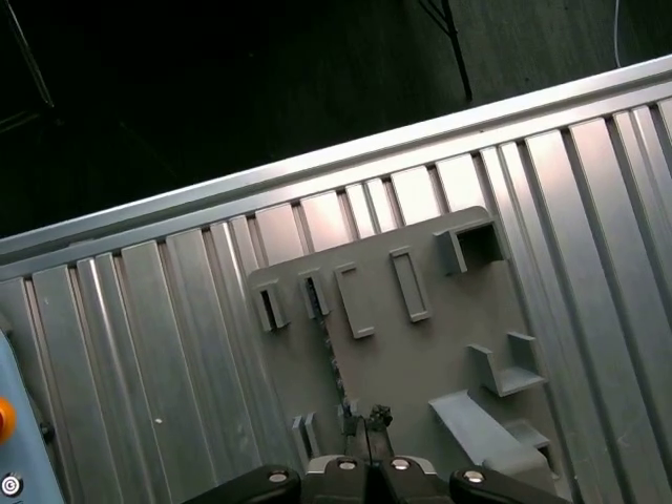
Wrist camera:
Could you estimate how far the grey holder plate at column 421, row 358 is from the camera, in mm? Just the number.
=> 337
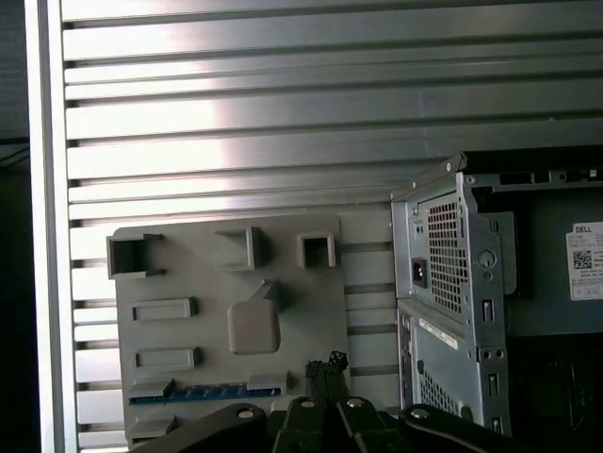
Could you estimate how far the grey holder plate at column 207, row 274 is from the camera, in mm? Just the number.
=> 357
